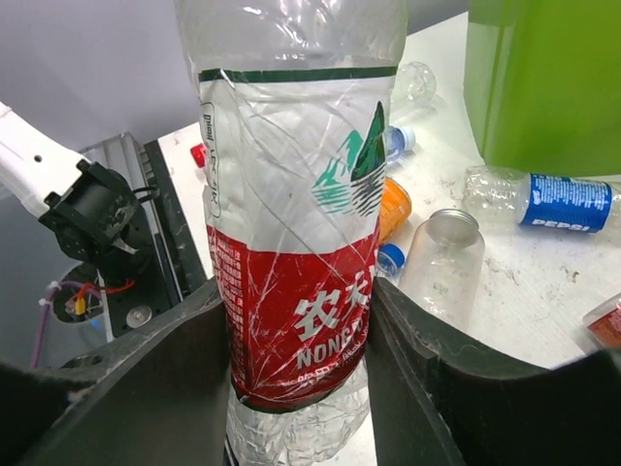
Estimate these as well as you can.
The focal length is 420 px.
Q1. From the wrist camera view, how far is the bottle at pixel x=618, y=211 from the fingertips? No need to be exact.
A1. 42 centimetres

